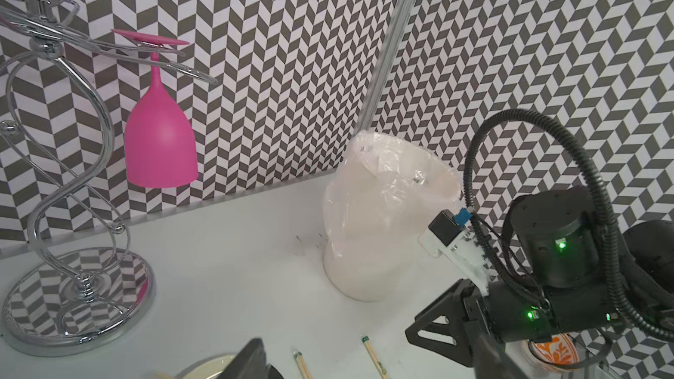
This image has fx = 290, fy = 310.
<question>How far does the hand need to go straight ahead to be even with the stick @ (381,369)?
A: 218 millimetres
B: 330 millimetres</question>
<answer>A</answer>
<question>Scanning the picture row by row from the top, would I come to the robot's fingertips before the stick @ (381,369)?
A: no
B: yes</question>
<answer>B</answer>
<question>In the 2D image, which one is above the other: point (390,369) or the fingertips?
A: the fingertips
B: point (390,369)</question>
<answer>A</answer>
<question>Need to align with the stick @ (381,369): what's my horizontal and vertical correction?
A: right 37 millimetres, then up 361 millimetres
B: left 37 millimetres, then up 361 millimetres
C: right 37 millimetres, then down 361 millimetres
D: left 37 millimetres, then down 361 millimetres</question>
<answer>C</answer>
